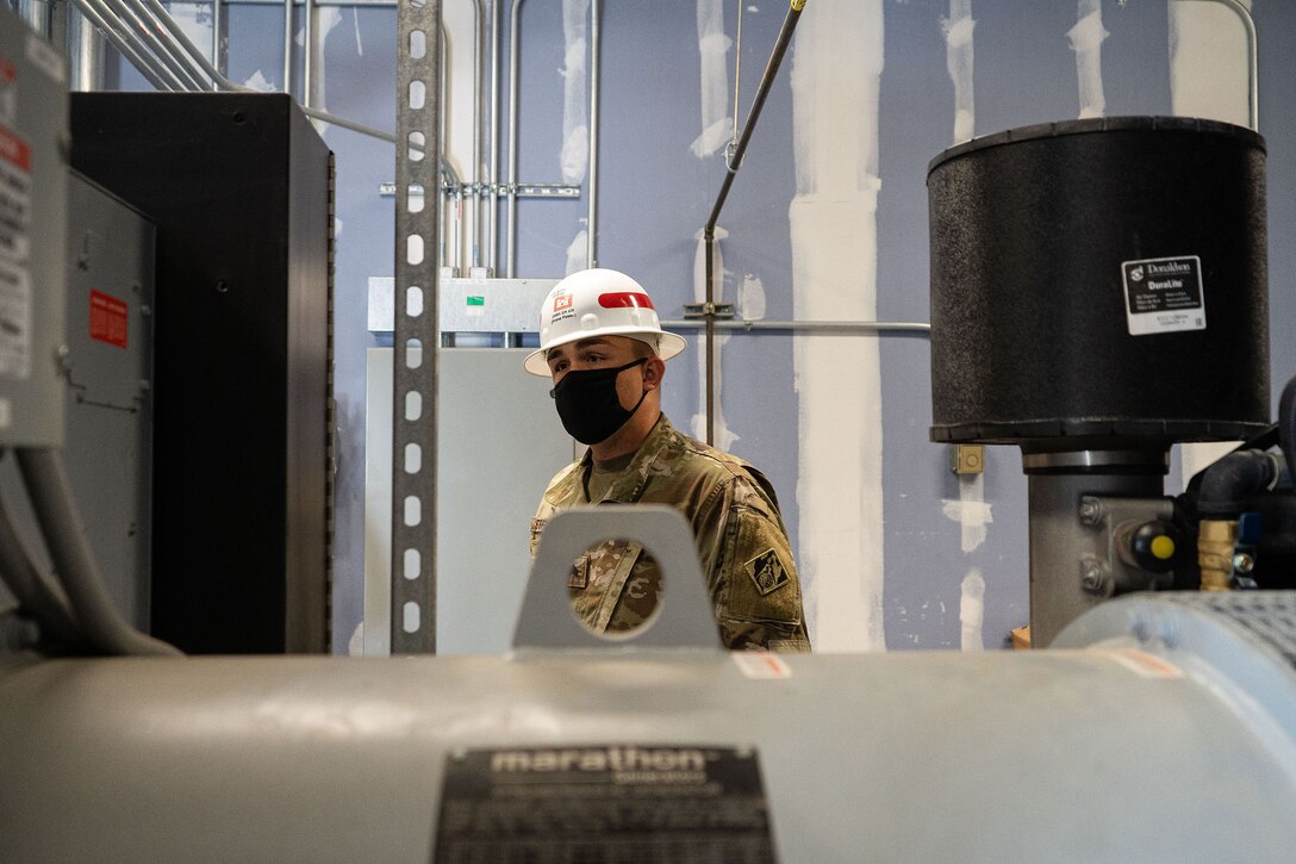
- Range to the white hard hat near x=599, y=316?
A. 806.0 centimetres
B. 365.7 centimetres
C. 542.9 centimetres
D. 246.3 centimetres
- D
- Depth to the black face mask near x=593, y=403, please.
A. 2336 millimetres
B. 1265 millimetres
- A
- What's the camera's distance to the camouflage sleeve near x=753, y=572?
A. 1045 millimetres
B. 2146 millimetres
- B
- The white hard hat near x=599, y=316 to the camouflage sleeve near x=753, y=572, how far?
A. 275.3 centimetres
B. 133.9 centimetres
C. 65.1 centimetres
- C
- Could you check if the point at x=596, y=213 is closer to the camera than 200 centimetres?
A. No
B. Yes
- A
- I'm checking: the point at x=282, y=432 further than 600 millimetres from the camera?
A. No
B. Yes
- B
